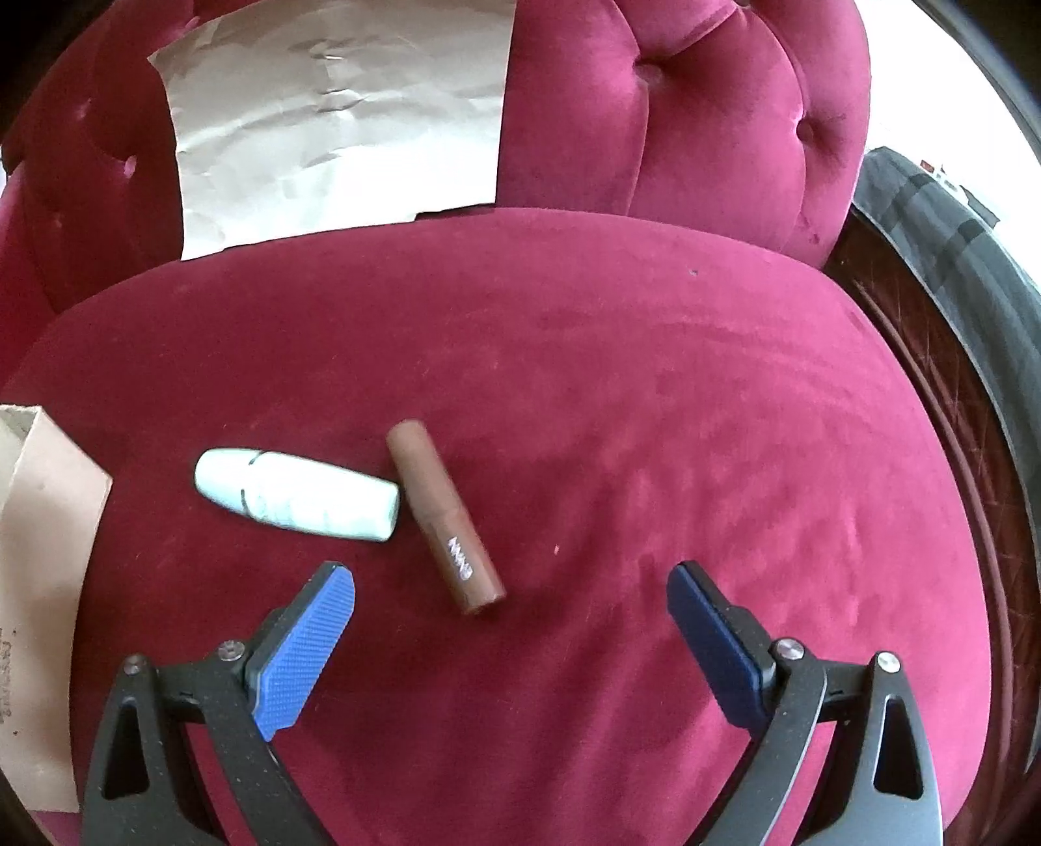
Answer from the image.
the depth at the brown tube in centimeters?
~13.3 centimetres
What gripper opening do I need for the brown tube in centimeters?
~1.7 centimetres
